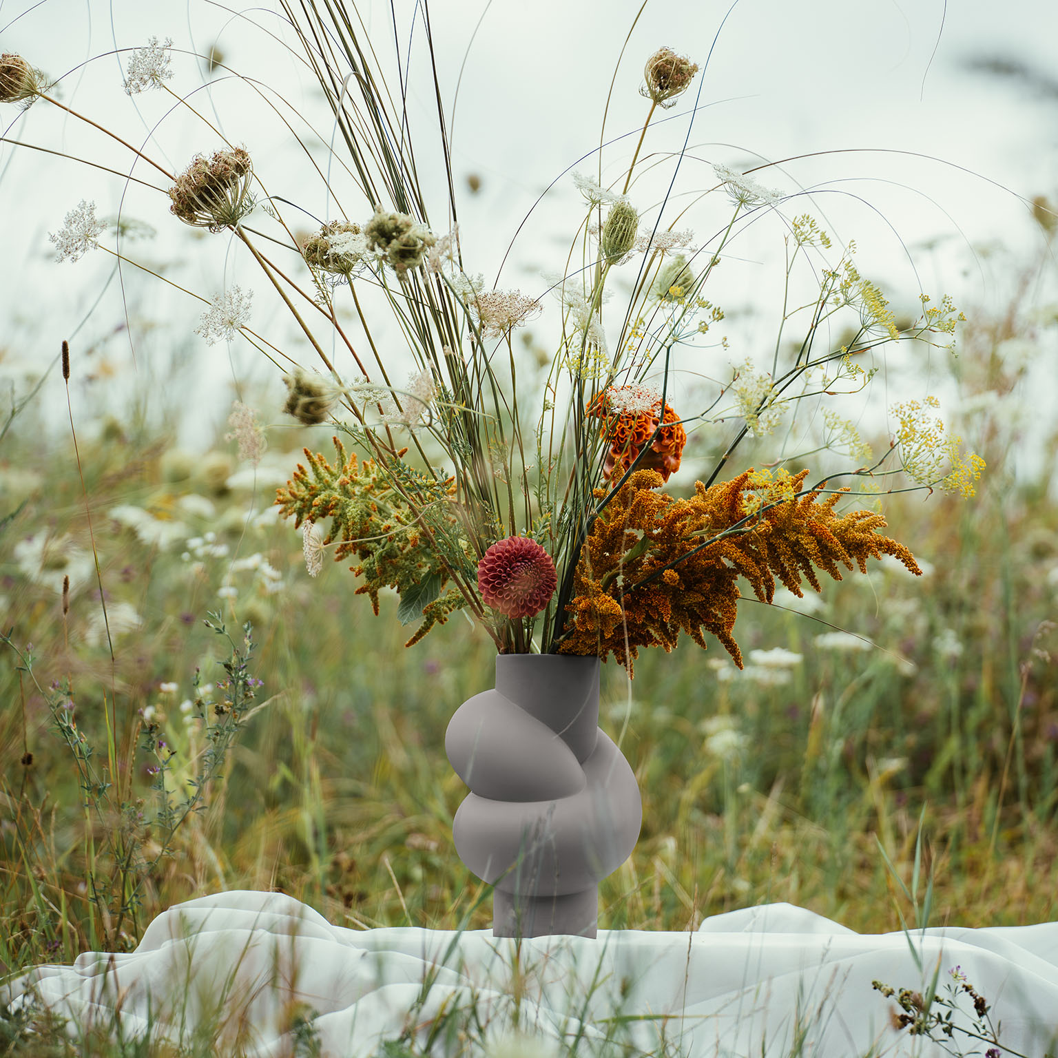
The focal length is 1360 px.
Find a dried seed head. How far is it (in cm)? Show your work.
Position in the image: (214, 191)
Edges: (180, 218), (250, 161)
Span in pixels = sqrt((250 - 180)**2 + (218 - 161)**2) = 90 px
Actual span ~ 7.3 cm
Distance = focal length * actual span / span in pixels = 1360 * 7.3 / 90 = 110.3 cm
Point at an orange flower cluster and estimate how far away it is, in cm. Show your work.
Position in the image: (711, 568)
Edges: (574, 594), (882, 517)
Span in pixels = sqrt((882 - 574)**2 + (594 - 517)**2) = 317 px
Actual span ~ 26.8 cm
Distance = focal length * actual span / span in pixels = 1360 * 26.8 / 317 = 115.0 cm
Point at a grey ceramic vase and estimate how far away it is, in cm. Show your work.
Position in the image: (542, 793)
Edges: (531, 654), (552, 933)
Span in pixels = sqrt((552 - 531)**2 + (933 - 654)**2) = 280 px
Actual span ~ 24.4 cm
Distance = focal length * actual span / span in pixels = 1360 * 24.4 / 280 = 118.5 cm
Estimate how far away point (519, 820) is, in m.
1.16
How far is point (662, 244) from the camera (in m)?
1.14
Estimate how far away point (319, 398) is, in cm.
103.3
